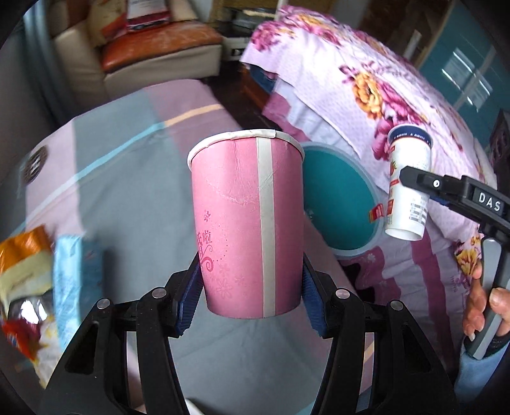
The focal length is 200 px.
Q: If a hand at the photo's centre reaches for the ALDI cup seen at (405, 191), does it go left or right?
A: right
Q: Would the camera flash's light be weaker by the time it reached the ALDI cup seen at (405, 191) than at the pink paper cup seen at (249, 223)?
A: yes
Q: If the pink paper cup seen at (249, 223) and the ALDI cup seen at (405, 191) were packed in a box in reverse order from how the photo shows them, which side would the ALDI cup seen at (405, 191) be on, right or left?
A: left
Q: Suppose the image is mirrored so that its left and right trade places. Is the bin seen at (344, 205) then on the left or right side?
A: left
